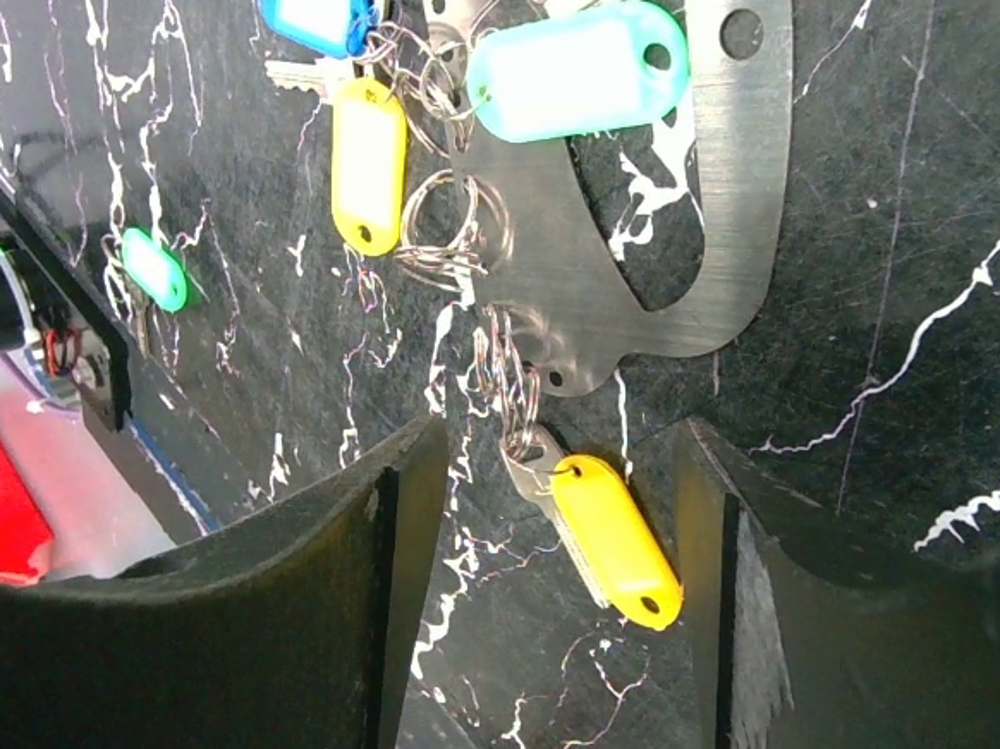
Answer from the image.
Input: Taking the top-left corner as the origin, which would have the maximum y pixel coordinate, the blue tag located at (317, 0) or the yellow-tagged key located at (640, 586)?
Output: the yellow-tagged key
Input: Which edge of the image, right or left, should be trimmed inward to remove the yellow-tagged key located at (640, 586) while keeping the blue tag located at (317, 0)?
Output: right
Input: Cropping in from just one edge, from which edge, top or bottom, would the yellow-tagged key located at (640, 586) survive longer than the blue tag located at (317, 0)?
Output: top
Input: Seen from the camera, does reaching the yellow-tagged key located at (640, 586) from its right put the hand between the blue tag located at (317, 0) and the yellow-tagged key located at (640, 586)?
Output: no
